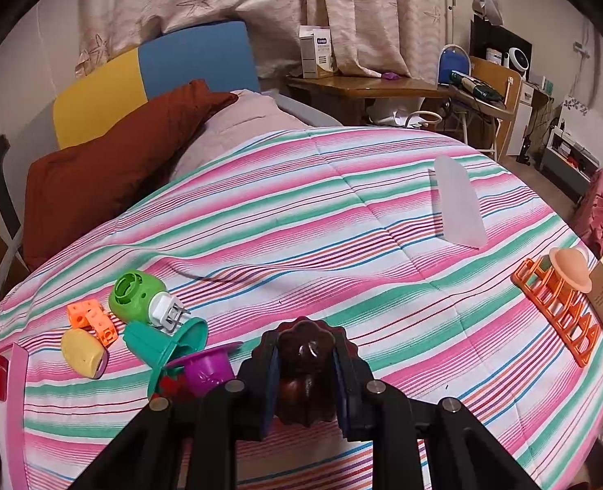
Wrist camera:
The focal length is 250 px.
1. Are the camera and pixel (x=154, y=228) separated by more than 70 cm? True or false?
False.
2. Any idea how far pixel (x=372, y=333) is from pixel (x=472, y=126), in cm? No need to be exact. Number only.
182
3. What's the z-distance of pixel (x=164, y=215) from the camera, in cm? No need to be exact. Number only.
31
4. Say the depth of pixel (x=295, y=90). Answer in cm. No need to be exact. Number only.
96
